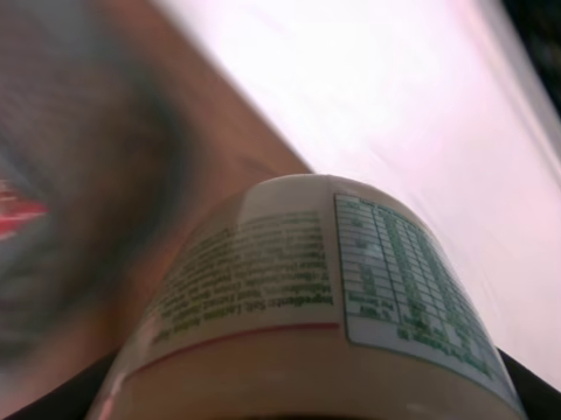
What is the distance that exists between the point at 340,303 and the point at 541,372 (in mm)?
1094

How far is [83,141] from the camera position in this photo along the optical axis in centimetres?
48.3

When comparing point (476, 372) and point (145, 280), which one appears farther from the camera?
point (145, 280)

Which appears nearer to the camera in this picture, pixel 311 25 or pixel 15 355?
pixel 15 355

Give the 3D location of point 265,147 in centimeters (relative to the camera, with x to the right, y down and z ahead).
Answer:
(-2.5, -10.9, 66.6)

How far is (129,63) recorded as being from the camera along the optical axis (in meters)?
0.55

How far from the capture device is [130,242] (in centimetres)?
49.2

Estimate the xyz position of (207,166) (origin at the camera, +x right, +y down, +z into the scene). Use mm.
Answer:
(-111, -67, 586)

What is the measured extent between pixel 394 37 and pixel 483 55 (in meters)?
0.11

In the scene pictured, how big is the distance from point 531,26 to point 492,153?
0.553 ft

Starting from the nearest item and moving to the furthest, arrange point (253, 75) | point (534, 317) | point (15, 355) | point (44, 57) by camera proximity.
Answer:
point (15, 355), point (44, 57), point (253, 75), point (534, 317)

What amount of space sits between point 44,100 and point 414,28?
457 mm

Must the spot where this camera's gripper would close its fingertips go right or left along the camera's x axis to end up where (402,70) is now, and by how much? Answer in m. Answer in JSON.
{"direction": "right", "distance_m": 0.164}

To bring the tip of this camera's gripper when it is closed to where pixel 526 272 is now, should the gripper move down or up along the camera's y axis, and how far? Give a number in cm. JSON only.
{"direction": "down", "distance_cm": 8.1}

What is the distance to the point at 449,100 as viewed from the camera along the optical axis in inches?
20.15

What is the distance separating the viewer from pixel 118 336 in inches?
18.03

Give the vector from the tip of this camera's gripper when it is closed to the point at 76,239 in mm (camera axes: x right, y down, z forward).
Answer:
(-242, 1, 358)

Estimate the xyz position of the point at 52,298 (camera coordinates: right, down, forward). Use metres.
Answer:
(-0.249, 0.097, 0.423)

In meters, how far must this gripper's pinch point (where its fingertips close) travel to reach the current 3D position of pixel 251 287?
0.04

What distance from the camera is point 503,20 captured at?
45.3 cm

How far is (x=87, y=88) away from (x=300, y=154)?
36.3cm

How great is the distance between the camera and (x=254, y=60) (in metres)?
0.61

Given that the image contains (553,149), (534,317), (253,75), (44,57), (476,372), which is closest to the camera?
(476,372)

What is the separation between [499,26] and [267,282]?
0.53 metres

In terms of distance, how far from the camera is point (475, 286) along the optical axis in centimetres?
76.0

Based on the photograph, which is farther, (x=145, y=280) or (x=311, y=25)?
(x=311, y=25)

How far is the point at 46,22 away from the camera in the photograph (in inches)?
18.80
